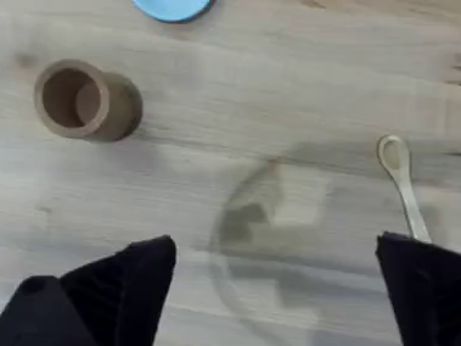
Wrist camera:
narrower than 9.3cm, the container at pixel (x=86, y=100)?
yes
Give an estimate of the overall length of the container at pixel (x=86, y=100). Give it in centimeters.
9cm
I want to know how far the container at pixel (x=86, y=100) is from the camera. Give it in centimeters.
39cm
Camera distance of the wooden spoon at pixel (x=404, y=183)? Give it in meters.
0.40m
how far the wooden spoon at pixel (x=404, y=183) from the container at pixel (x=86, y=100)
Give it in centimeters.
29cm
